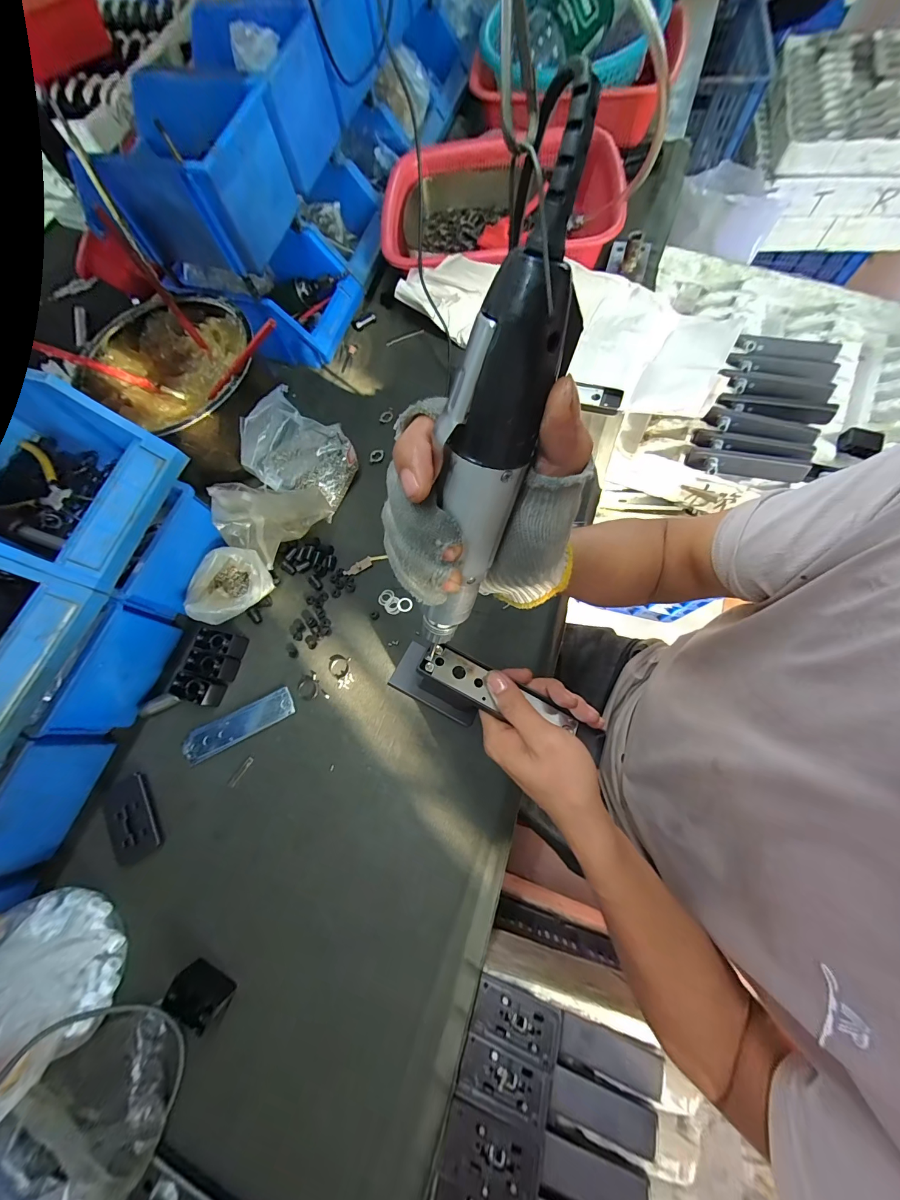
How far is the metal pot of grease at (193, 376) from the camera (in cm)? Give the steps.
Edge pixels: (84, 348), (241, 479)
True size ≈ 28.0 cm
Apparent size = √((241 - 84)² + (479 - 348)²) = 204 px
Focal length ≈ 390 px
Depth = focal length · true size / apparent size = 390 · 28.0 / 204 = 53.5 cm
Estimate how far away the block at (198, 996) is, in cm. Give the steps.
Edge pixels: (221, 970), (175, 1020)
True size ≈ 6.6 cm
Apparent size = √((221 - 175)² + (1020 - 970)²) = 68 px
Depth = focal length · true size / apparent size = 390 · 6.6 / 68 = 37.9 cm
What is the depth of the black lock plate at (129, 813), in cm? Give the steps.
Edge pixels: (121, 778), (142, 861)
True size ≈ 9.9 cm
Apparent size = √((142 - 121)² + (861 - 778)²) = 86 px
Depth = focal length · true size / apparent size = 390 · 9.9 / 86 = 44.9 cm
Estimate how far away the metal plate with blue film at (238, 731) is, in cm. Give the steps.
Edge pixels: (182, 754), (292, 699)
True size ≈ 15.0 cm
Apparent size = √((292 - 182)² + (754 - 699)²) = 123 px
Depth = focal length · true size / apparent size = 390 · 15.0 / 123 = 47.6 cm
